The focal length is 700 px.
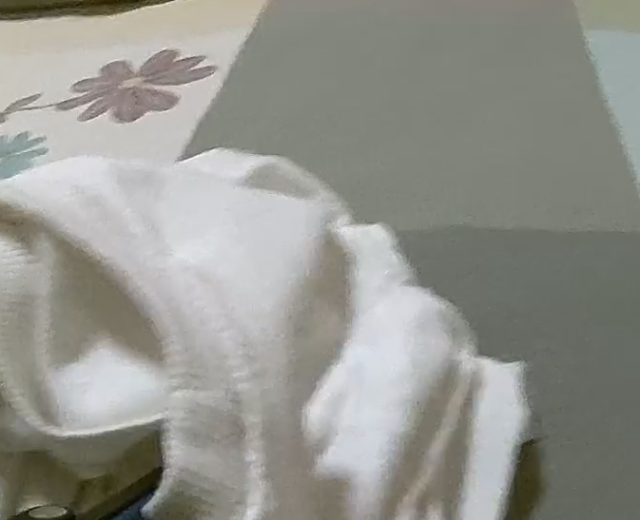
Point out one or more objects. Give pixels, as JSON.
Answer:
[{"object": "white garment", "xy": [230, 320]}]

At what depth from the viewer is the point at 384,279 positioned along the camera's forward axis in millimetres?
218

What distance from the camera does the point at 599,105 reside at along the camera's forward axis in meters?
0.387

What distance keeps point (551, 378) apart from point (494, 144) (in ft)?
0.520

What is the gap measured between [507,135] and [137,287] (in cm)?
27.1

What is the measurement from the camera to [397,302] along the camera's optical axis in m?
0.210

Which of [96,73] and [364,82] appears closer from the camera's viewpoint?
[364,82]

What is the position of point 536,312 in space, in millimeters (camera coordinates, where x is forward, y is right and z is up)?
(270, 85, -20)

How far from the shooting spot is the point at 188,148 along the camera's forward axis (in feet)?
1.288

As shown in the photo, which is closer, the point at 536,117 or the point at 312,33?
the point at 536,117

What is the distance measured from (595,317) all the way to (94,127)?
0.317 meters

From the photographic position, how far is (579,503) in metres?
0.206

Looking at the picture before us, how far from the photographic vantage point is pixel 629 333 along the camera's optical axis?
256mm

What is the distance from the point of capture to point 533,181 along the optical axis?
0.337 metres

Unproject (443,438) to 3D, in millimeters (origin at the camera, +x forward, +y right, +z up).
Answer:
(192, 34, -50)

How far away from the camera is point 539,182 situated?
1.097 ft

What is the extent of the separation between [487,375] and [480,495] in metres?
0.038

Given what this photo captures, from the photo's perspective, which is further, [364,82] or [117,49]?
[117,49]
